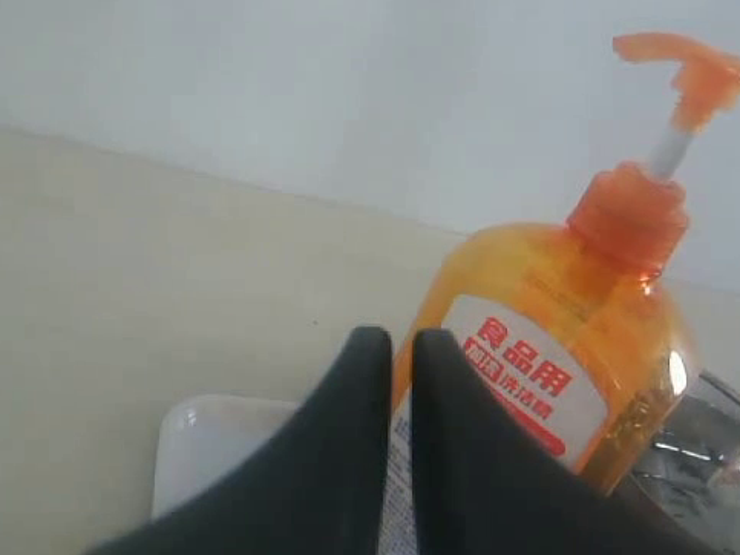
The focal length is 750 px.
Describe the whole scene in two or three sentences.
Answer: An orange pump bottle with a white label and red Chinese writing stands on a pale surface, tilted in the view. A white object with rounded corners is to its left, and something shiny and clear or metallic is partly visible at the right edge. Two dark, blurry gripper fingers reach in from the bottom, in front of a plain pale background.
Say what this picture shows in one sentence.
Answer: Dark gripper fingers are in front of an orange pump bottle and a white object with rounded corners on a pale surface.
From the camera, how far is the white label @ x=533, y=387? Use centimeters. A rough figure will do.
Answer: Approximately 25 cm
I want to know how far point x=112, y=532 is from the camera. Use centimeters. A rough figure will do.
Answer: Approximately 37 cm
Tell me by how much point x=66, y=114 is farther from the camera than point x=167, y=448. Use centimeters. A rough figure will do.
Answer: Approximately 21 cm
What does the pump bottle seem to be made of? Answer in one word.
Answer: Plastic
